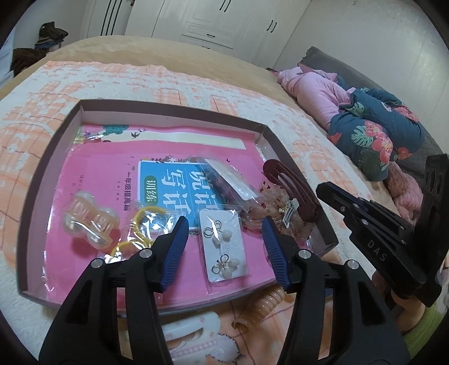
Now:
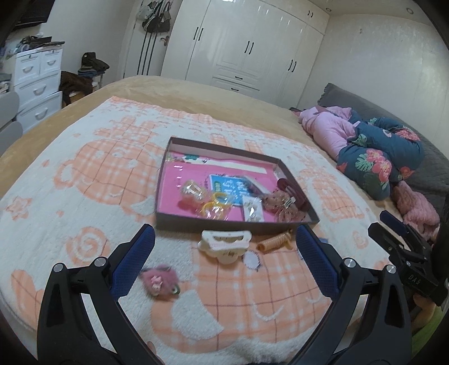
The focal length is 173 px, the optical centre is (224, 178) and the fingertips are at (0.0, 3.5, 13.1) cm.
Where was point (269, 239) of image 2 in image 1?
[255, 303]
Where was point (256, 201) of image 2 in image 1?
[230, 223]
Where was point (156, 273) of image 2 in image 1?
out of view
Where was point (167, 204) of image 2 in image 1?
[57, 244]
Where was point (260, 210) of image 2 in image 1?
[239, 239]
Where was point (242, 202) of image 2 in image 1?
[200, 223]
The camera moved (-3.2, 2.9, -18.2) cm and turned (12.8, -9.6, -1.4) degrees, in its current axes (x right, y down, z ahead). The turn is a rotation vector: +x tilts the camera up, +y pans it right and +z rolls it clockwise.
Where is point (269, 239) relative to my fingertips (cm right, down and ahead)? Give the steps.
Same point in image 1: (255, 303)
Lens distortion: too large to triangulate
Depth by eye ≈ 26.1 cm
Right of the camera ≈ 7.3 cm
Down from the camera ≈ 9.7 cm
Offset = (right, down, depth) - fingertips = (7.3, 9.7, 26.1) - (0.0, 3.5, 13.1) = (7.3, 6.2, 13.0) cm
Between the fingers? no
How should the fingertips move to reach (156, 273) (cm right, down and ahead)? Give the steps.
Same point in image 1: out of view, so can't triangulate
Depth by eye ≈ 14.8 cm
Right of the camera ≈ -7.0 cm
Down from the camera ≈ 9.7 cm
Offset = (right, down, depth) - fingertips = (-7.0, 9.7, 14.8) - (0.0, 3.5, 13.1) = (-7.0, 6.2, 1.7) cm
Between the fingers? no
